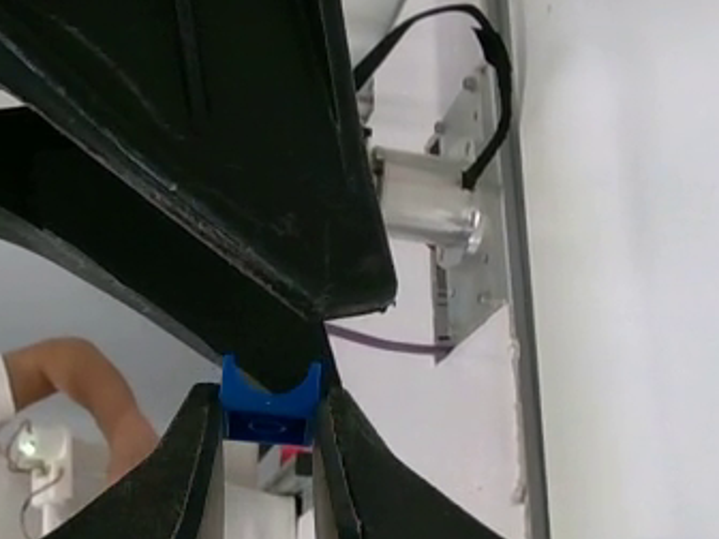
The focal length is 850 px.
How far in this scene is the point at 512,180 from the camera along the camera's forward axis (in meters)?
0.576

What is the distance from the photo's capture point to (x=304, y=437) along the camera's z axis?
0.136 metres

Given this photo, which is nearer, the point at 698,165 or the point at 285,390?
the point at 285,390

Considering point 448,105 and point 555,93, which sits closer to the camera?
point 555,93

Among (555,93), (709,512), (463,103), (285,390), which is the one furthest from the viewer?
(463,103)

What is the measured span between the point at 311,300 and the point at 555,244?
1.363 feet

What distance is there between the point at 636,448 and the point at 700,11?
20.7 cm

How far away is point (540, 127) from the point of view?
0.553m

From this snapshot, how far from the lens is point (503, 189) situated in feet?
1.885

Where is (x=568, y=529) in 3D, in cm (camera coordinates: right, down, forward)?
(11.1, 14.0, 46.1)

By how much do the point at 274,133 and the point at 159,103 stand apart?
0.018 meters

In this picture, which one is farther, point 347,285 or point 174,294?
point 174,294

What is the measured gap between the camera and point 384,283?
11.9 cm

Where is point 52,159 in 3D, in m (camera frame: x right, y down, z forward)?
(-0.064, -0.023, 0.170)

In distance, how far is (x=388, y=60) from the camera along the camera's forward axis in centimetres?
86.7

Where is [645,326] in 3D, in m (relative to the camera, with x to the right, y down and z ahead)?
(0.136, 0.027, 0.416)

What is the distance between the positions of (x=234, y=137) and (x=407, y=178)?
482 millimetres

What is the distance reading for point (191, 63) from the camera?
0.409ft

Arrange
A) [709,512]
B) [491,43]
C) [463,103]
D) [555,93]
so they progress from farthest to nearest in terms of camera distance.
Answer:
[463,103] → [491,43] → [555,93] → [709,512]

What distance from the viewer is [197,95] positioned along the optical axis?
0.404ft

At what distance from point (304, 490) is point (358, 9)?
0.565m

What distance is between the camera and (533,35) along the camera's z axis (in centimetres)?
58.2

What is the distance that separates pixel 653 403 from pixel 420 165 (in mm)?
262
